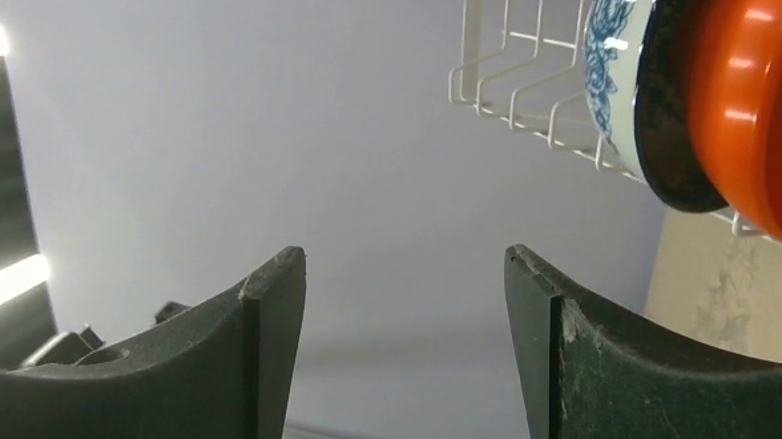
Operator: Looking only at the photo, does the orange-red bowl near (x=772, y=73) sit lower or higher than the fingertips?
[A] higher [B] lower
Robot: [A]
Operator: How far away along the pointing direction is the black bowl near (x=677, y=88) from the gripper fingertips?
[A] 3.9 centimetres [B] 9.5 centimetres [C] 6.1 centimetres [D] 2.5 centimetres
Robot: [A]
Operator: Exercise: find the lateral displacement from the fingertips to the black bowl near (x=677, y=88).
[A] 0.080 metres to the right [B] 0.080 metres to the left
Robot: [A]
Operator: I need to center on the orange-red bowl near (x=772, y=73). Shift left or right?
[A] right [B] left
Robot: [A]
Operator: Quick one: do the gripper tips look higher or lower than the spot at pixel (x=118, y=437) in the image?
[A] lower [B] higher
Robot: [B]
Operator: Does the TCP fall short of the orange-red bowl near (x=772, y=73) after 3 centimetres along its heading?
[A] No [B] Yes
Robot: [A]
